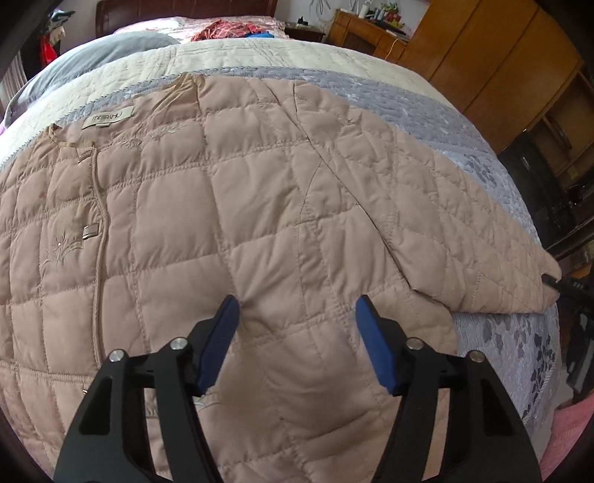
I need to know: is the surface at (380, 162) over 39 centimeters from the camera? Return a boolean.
False
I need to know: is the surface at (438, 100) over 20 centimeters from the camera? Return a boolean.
True
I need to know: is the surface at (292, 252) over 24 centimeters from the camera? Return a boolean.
False
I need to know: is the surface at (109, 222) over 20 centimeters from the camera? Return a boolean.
False
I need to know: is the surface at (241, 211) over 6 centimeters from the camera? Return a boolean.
True
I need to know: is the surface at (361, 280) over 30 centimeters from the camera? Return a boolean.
False
